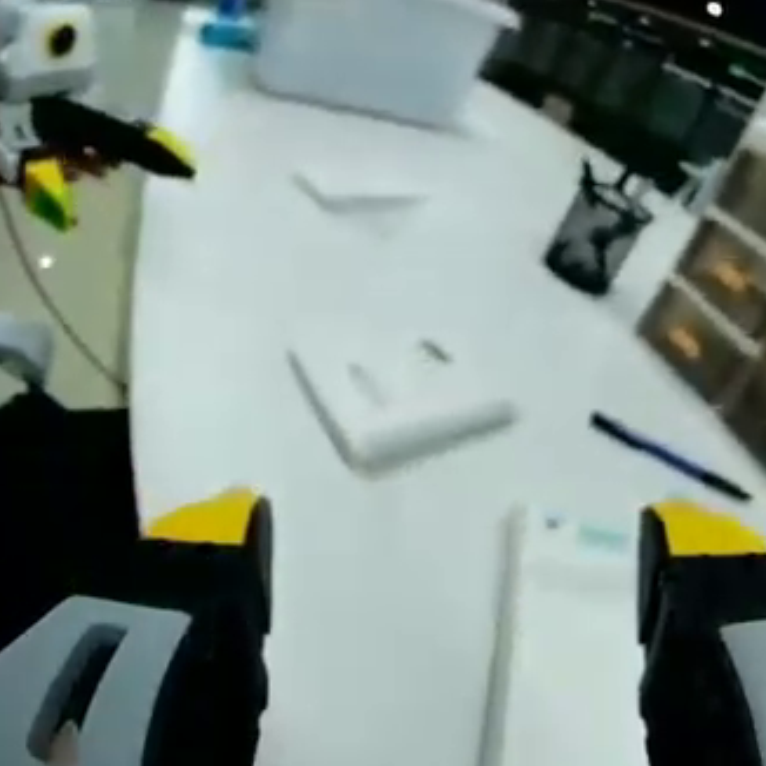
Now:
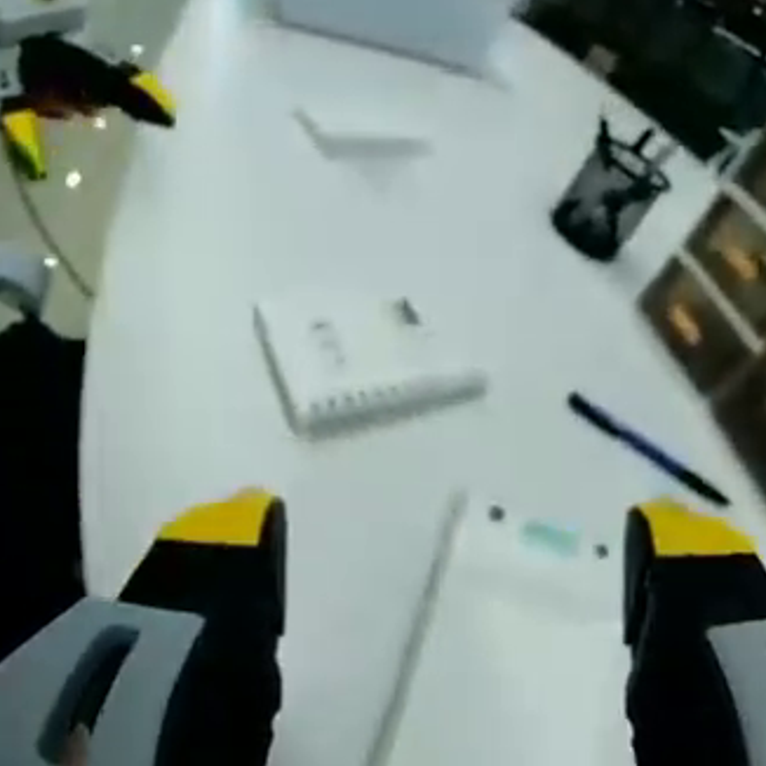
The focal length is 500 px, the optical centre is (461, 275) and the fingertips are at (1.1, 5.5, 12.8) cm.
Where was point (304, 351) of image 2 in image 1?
[346, 392]
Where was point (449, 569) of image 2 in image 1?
[521, 581]
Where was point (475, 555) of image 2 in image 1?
[542, 565]
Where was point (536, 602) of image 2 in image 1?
[603, 600]
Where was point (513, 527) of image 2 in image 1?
[569, 535]
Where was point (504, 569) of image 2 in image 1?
[569, 575]
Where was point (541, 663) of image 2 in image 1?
[619, 655]
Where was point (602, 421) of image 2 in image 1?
[624, 436]
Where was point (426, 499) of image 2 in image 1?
[483, 517]
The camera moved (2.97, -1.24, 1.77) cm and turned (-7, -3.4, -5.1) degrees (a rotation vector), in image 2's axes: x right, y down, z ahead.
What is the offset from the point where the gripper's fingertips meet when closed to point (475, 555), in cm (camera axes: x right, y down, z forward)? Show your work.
Same point in image 1: (542, 565)
Lens distortion: noticeable, but triangulation still works here
Corrected for the turn = (542, 565) rotated by (7, 3.4, 5.1) degrees = (545, 498)
Disparity in x = 545 − 475 = 70 px
Pixels from centre = 545 − 461 = 84 px
Depth = (focal length × move right − pixels from centre × move ahead) ÷ disparity = (500 × 2.97 − 84 × 1.77) ÷ 70 = (1485 − 148.68) ÷ 70 = 1336.32 ÷ 70 = 19.1 cm
Right of the camera ≈ 0.6 cm
Down from the camera ≈ 12.1 cm
From the fingertips = (right, down, depth) − fingertips = (0.6, 12.1, 19.1) − (1.1, 5.5, 12.8) = (-0.5, 6.6, 6.3) cm
Would the fingertips close on that exact spot? no
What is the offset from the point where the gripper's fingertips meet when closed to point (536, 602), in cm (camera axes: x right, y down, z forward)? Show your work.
Same point in image 1: (603, 600)
Lens distortion: too large to triangulate
Depth ≈ 17.5 cm
Right of the camera ≈ 3.1 cm
Down from the camera ≈ 13.7 cm
From the fingertips = (right, down, depth) − fingertips = (3.1, 13.7, 17.5) − (1.1, 5.5, 12.8) = (2.0, 8.2, 4.7) cm
Would the fingertips close on that exact spot? no
